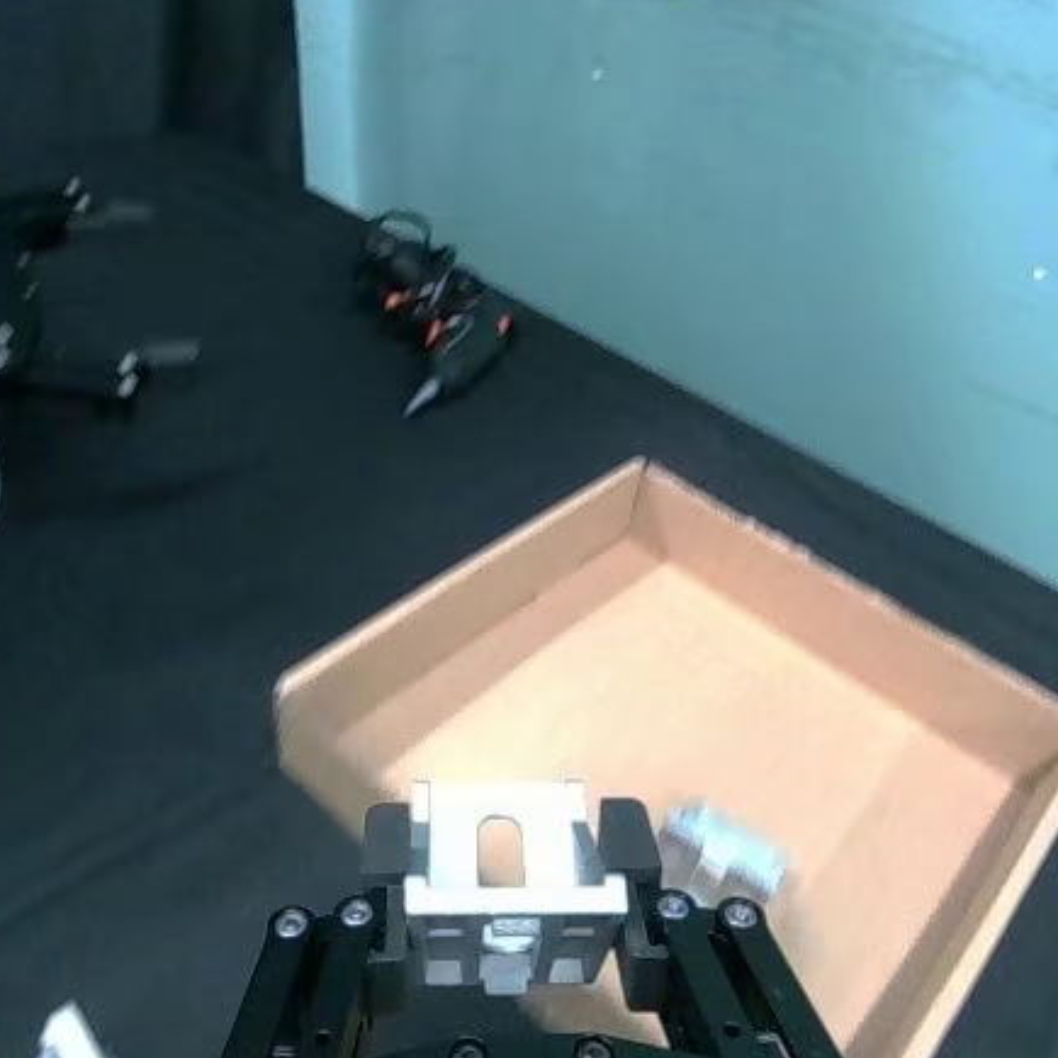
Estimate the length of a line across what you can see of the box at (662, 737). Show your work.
Physical size: about 20.3 cm
Endpoints: (411, 596), (1003, 929)
Apparent size = sqrt((1003 - 411)^2 + (929 - 596)^2) = 679 px
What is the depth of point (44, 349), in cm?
33.4
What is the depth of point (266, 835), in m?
0.310
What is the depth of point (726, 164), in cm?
77.5
